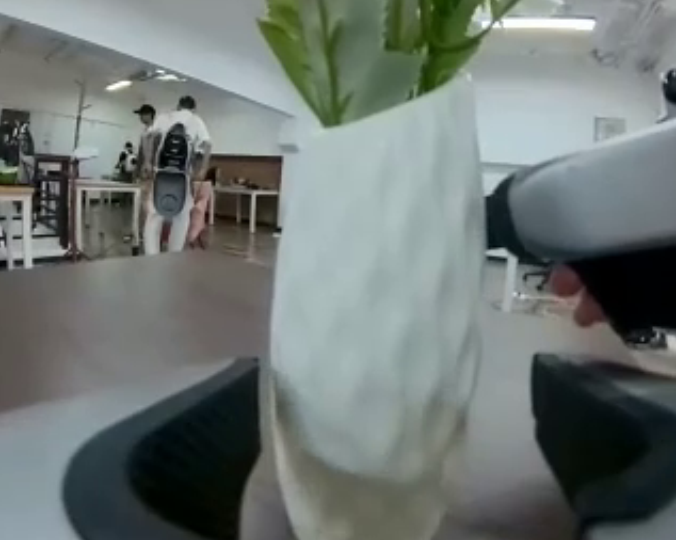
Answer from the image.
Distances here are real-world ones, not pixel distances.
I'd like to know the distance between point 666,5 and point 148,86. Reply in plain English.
My estimate is 800 cm.
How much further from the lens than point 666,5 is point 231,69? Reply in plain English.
By about 258 cm.
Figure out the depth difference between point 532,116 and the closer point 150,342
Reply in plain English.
315 cm behind.
